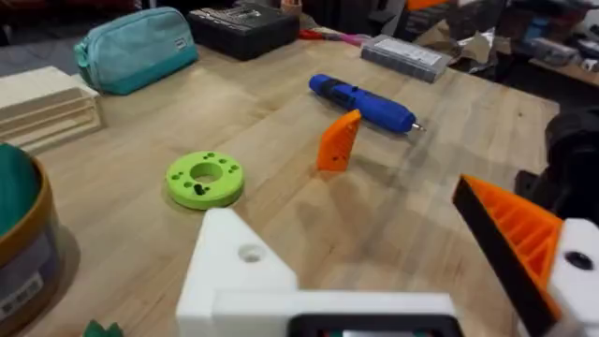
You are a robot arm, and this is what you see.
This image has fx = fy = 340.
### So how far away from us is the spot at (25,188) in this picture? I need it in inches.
About 9.7 in.

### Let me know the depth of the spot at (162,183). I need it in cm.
About 40.2 cm.

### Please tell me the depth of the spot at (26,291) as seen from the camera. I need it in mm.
About 239 mm.

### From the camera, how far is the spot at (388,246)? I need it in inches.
About 14.8 in.

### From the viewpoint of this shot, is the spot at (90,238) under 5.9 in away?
No.

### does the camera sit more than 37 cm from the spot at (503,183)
Yes.

